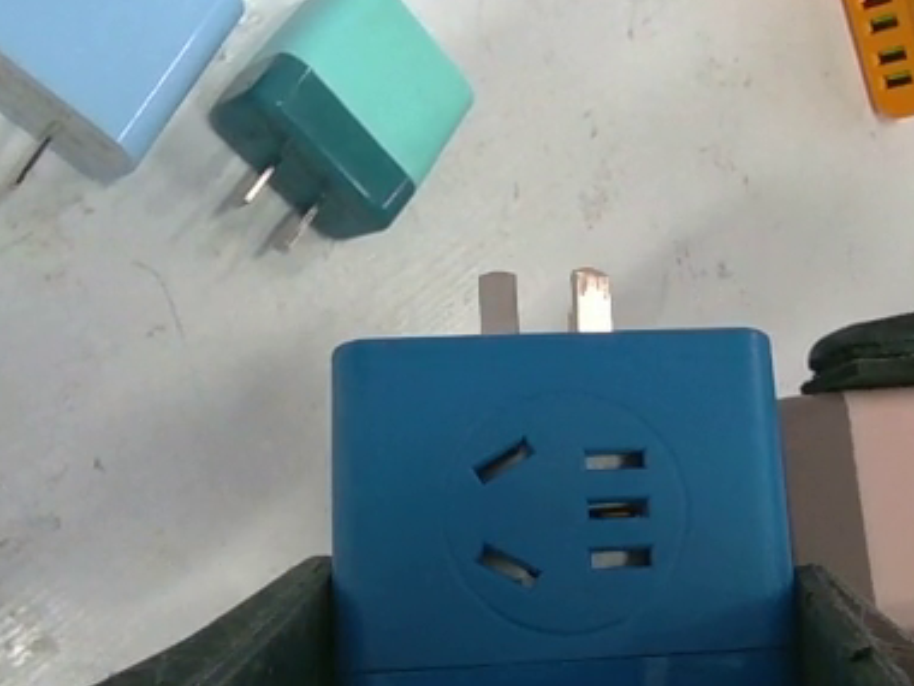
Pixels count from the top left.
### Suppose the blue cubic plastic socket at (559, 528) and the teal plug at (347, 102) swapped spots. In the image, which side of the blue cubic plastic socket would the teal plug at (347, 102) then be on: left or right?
right

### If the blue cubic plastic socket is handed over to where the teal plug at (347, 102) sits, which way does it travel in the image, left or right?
left

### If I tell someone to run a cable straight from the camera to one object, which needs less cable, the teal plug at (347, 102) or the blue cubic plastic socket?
the blue cubic plastic socket

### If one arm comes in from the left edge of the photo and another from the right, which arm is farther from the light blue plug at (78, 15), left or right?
right

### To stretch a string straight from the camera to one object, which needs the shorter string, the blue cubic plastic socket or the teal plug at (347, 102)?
the blue cubic plastic socket

